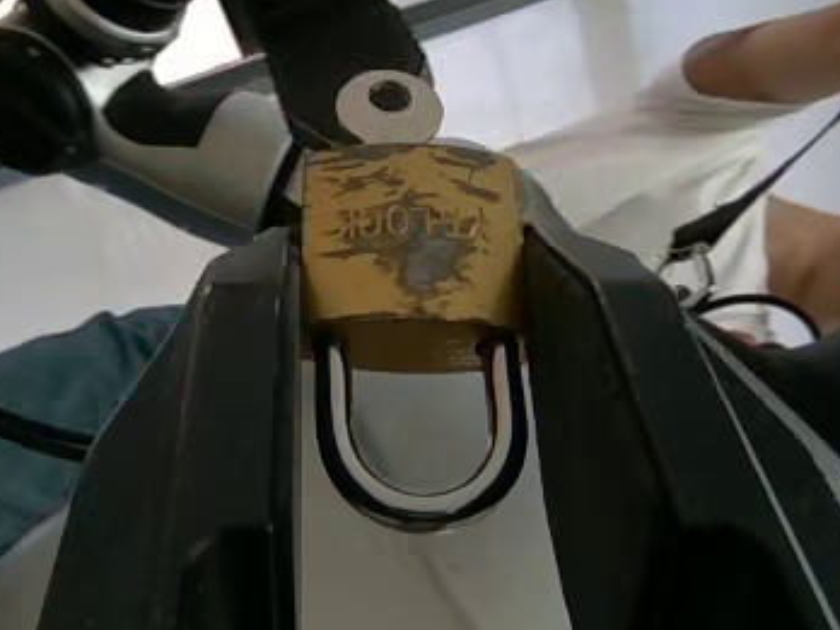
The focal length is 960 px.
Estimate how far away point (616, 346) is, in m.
0.074
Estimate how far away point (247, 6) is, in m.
0.198
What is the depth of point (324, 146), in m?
0.163
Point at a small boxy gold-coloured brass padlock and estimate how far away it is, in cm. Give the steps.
Location: (413, 242)
Edges: (412, 146), (412, 370)
Span in pixels = 370 − 146 = 224 px
True span ≈ 2.5 cm
Depth = focal length × true span / span in pixels = 960 × 2.5 / 224 = 10.7 cm
